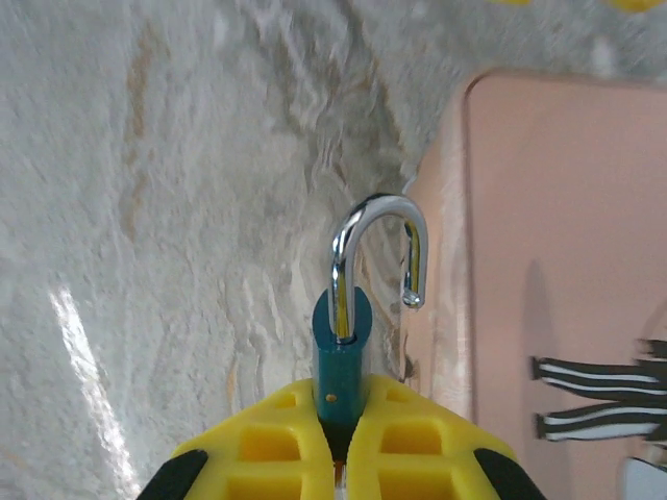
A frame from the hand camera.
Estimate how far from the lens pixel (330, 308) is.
7.3 centimetres
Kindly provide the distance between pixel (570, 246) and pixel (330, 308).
8.7 centimetres
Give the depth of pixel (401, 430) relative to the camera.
7.2 centimetres
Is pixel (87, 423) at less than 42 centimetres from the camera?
yes
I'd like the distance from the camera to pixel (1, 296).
18.5 centimetres
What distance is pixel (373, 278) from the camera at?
20.0 centimetres
